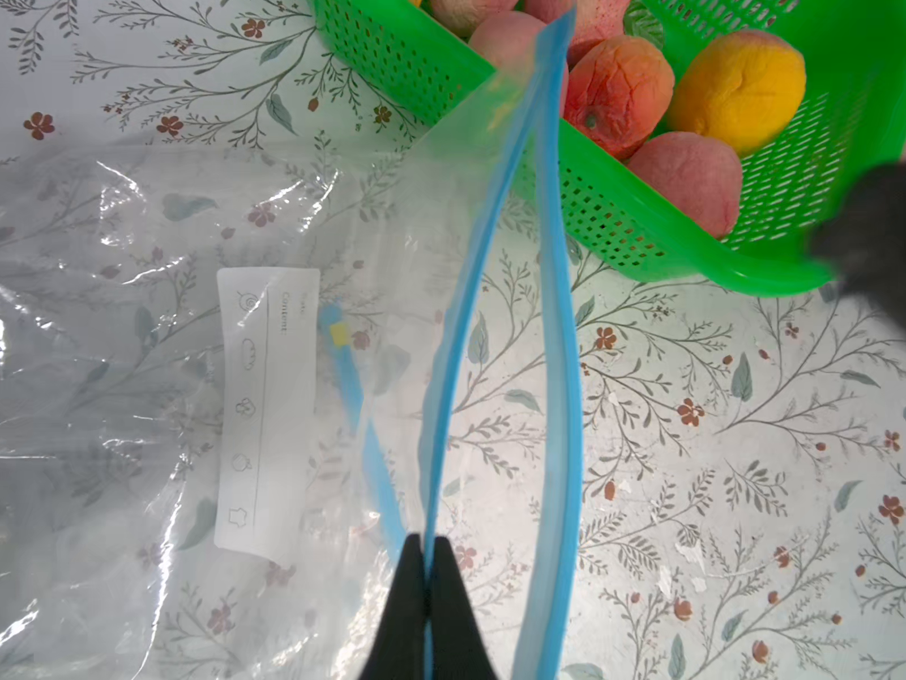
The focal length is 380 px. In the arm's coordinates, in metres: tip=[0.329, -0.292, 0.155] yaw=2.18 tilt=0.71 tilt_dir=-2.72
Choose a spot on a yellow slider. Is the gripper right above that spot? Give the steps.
Yellow slider: pixel (339, 336)
Going straight down, the gripper lands at: (397, 487)
Offset right in the picture ≈ -0.037 m
Offset up in the picture ≈ 0.083 m
Picture right, in the arm's axes = (cos(yaw), sin(yaw)) = (cos(2.18), sin(2.18)) = (-0.572, 0.820)
Picture up, in the arm's axes = (-sin(yaw), cos(yaw)) = (-0.820, -0.572)
Move = offset right × picture right + offset up × picture up = -0.037 × (-0.572, 0.820) + 0.083 × (-0.820, -0.572) = (-0.047, -0.078) m
Target = tip + move = (0.329, -0.292) + (-0.047, -0.078) = (0.282, -0.370) m
Length of the move = √((-0.047)² + (-0.078)²) = 0.091 m
Lined up (within 0.02 m)? 0.091 ≥ 0.02, so no
